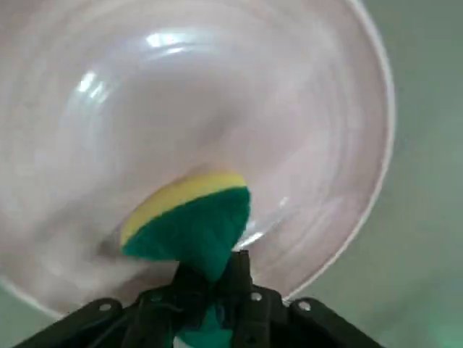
- How wide is the sponge from the gripper's point of view? [inches]
- approx. 2.2 inches
